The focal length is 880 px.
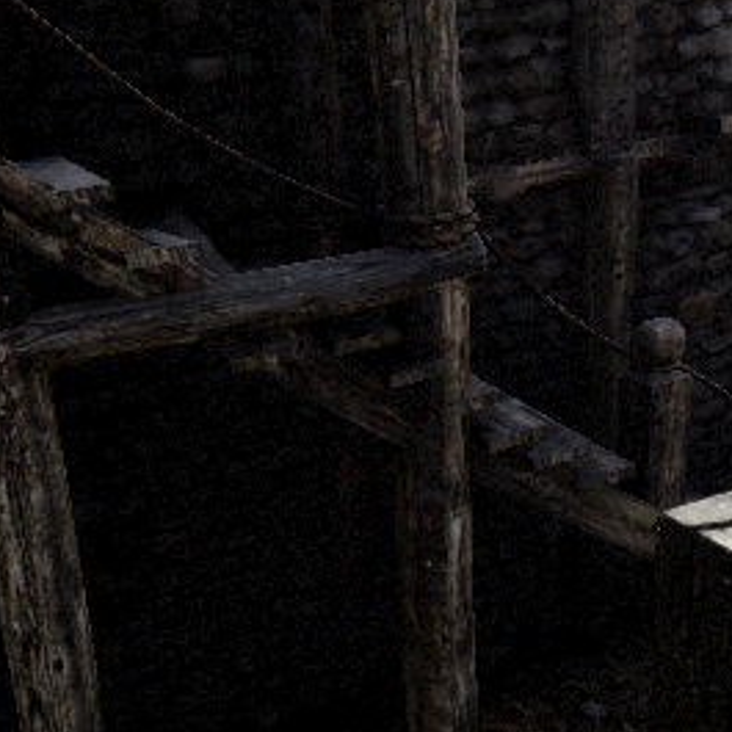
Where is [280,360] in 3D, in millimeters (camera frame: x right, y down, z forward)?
(-466, -14, 4472)

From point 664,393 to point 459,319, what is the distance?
1.56 m

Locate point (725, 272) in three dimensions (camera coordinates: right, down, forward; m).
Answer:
(3.00, -0.77, 8.48)

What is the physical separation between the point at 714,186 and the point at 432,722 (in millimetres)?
5146

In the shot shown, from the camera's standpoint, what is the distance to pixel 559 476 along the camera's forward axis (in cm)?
555

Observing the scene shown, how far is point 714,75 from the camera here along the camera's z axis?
792 centimetres

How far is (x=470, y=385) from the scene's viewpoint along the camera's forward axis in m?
5.19

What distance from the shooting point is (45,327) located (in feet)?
13.0

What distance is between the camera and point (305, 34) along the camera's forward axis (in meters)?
6.31

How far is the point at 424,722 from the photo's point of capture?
18.5 ft

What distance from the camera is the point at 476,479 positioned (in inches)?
208

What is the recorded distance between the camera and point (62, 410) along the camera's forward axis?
6.22 m

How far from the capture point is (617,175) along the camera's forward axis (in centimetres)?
757

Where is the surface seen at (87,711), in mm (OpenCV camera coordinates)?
(-1543, 1906, 4543)
